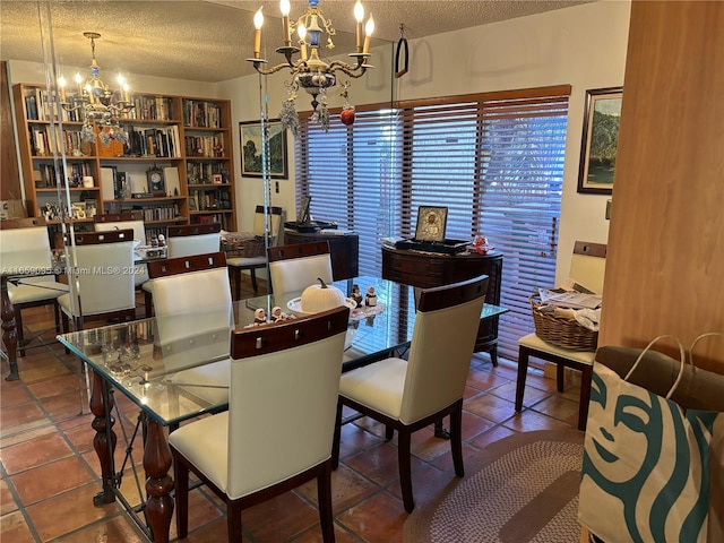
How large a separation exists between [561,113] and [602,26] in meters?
0.54

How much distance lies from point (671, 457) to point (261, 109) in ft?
11.4

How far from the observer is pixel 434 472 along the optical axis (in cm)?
248

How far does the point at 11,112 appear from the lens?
302 cm

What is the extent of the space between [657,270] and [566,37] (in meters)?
2.70

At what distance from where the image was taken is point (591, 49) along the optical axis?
3.18 m

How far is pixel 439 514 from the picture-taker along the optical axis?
219 cm

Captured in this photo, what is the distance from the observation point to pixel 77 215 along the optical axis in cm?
319

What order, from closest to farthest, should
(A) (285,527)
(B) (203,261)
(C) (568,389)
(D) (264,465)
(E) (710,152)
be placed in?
(E) (710,152), (D) (264,465), (A) (285,527), (B) (203,261), (C) (568,389)

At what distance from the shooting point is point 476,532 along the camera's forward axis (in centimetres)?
209

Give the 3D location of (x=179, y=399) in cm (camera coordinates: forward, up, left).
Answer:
(174, -43, 62)

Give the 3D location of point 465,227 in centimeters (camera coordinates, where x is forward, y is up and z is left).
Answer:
(405, 34, -81)

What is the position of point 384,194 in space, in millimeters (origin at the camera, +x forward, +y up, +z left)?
(4547, 681, -194)

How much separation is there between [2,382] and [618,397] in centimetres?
380

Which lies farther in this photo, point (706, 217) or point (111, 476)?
point (111, 476)

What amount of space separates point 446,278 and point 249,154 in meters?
1.72

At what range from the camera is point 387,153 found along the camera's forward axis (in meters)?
4.47

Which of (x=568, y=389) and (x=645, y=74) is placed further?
(x=568, y=389)

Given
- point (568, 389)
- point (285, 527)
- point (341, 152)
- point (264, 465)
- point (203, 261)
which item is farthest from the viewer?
point (341, 152)

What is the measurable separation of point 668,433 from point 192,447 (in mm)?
1457

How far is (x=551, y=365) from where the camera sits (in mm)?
3609

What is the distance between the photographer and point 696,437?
0.94 meters
